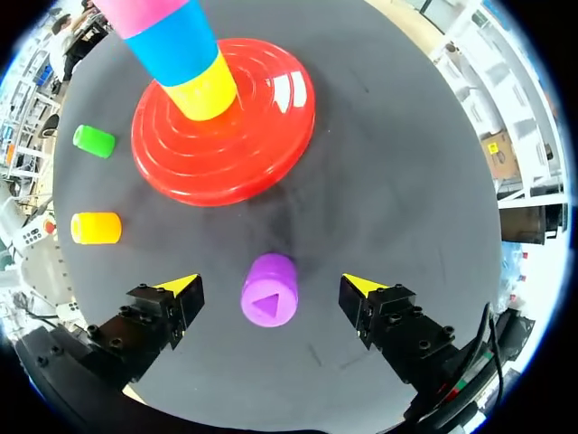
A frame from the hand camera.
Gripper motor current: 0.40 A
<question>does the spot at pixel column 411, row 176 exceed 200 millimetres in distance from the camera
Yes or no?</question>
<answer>no</answer>
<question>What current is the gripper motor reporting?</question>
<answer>0.40 A</answer>
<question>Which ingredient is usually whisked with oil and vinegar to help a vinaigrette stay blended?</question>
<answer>Mustard</answer>
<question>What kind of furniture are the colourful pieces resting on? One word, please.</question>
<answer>Table</answer>
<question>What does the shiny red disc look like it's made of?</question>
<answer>Glossy plastic</answer>
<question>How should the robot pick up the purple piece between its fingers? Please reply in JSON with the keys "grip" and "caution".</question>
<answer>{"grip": "close both fingers evenly on its sides", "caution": "squeeze gently and avoid tipping it over"}</answer>
